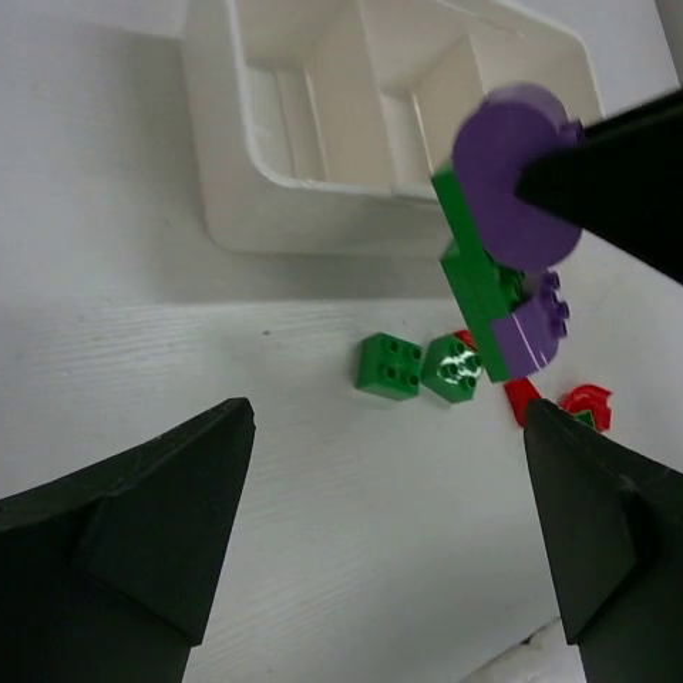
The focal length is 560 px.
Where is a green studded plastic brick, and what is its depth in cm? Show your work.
Location: (390, 359)
Opposite edges: (360, 362), (420, 372)
Span in the image = √((420 − 360)² + (372 − 362)²) = 61 px
Real span ≈ 3.6 cm
Distance = focal length × real span ÷ span in the image = 560 × 3.6 ÷ 61 = 33.0 cm
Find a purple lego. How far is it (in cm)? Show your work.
Location: (520, 121)
Opposite edges: (514, 267), (519, 84)
Span in the image = √((519 − 514)² + (267 − 84)²) = 183 px
Real span ≈ 6.4 cm
Distance = focal length × real span ÷ span in the image = 560 × 6.4 ÷ 183 = 19.6 cm
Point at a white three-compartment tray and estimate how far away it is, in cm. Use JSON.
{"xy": [330, 106], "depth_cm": 32.5}
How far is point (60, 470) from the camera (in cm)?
22.8
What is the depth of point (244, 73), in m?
0.213
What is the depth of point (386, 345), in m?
0.315
